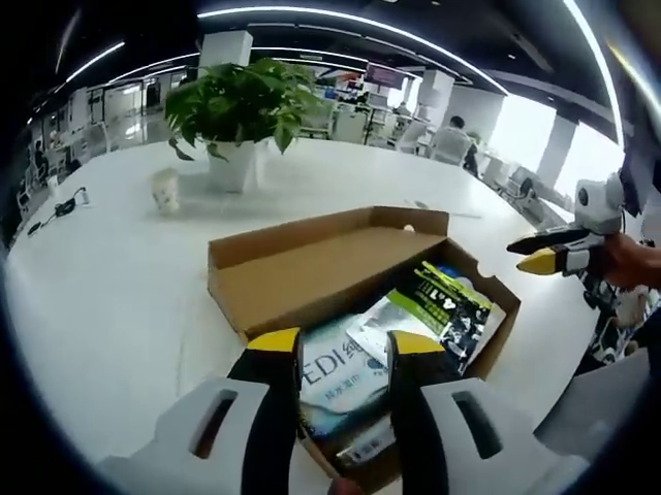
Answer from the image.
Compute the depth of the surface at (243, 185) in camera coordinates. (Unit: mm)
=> Maybe 449 mm.
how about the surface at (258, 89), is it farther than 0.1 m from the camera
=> yes
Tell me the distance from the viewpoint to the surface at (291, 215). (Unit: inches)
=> That's 16.7 in.
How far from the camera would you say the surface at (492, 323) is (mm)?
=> It's 209 mm away.
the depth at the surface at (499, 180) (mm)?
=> Close to 3564 mm.
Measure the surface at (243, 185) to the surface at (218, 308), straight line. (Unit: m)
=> They're about 0.306 m apart.
